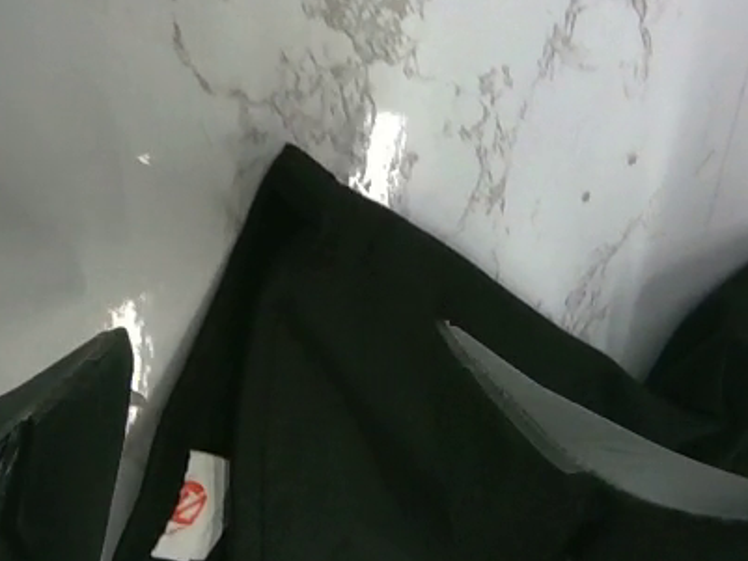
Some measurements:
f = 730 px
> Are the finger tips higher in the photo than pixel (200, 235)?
no
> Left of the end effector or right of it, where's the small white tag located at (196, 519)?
left
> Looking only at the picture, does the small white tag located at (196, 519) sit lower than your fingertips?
yes
